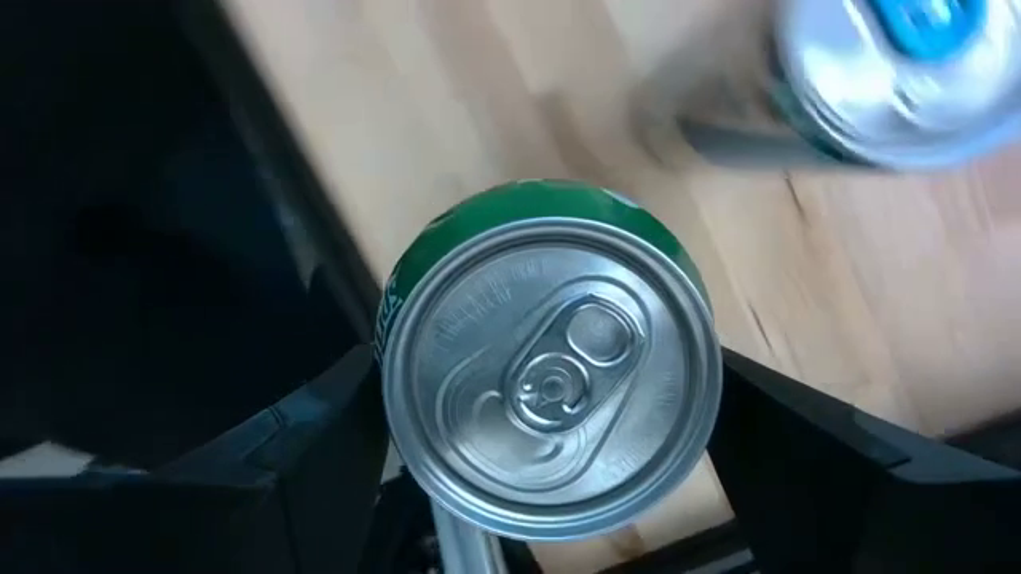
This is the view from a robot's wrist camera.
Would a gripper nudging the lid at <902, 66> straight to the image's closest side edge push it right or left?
right
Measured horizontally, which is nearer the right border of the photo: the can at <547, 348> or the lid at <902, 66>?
the lid
